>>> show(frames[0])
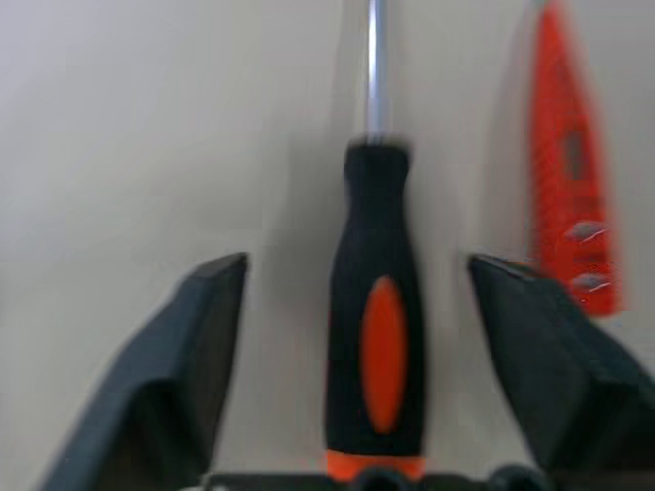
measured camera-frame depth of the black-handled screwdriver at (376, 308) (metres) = 0.093
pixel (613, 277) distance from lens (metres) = 0.099
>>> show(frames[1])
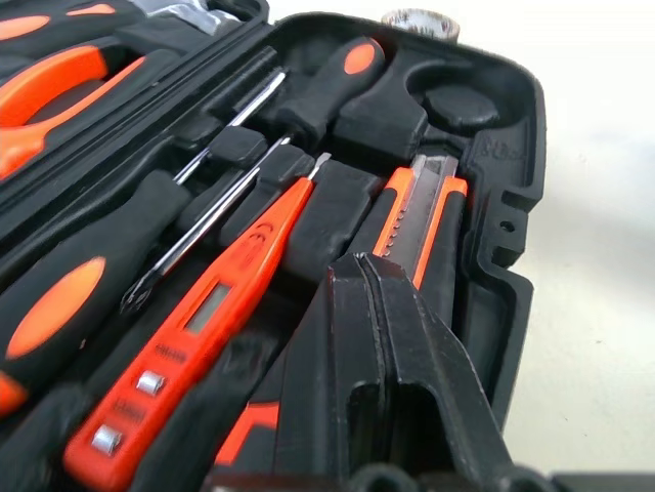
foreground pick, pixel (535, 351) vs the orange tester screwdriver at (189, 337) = orange tester screwdriver at (189, 337)
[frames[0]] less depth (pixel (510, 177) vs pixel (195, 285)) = pixel (195, 285)
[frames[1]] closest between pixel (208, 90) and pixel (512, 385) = pixel (512, 385)
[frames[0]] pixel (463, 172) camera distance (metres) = 0.115
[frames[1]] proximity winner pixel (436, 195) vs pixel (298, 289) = pixel (298, 289)
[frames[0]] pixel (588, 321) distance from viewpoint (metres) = 0.067
